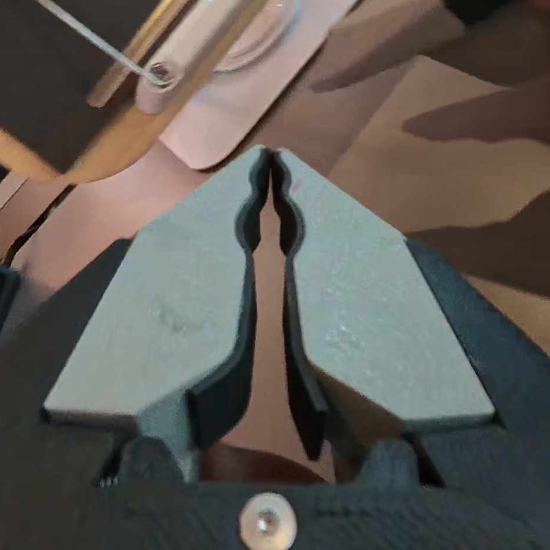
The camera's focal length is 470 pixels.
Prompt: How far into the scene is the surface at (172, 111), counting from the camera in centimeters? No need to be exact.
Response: 22 centimetres.

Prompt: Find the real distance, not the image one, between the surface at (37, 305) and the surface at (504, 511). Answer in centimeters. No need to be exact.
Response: 38 centimetres.

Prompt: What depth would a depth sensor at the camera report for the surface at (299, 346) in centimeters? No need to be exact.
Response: 8 centimetres.

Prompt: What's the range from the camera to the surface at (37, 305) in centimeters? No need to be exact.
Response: 37 centimetres.

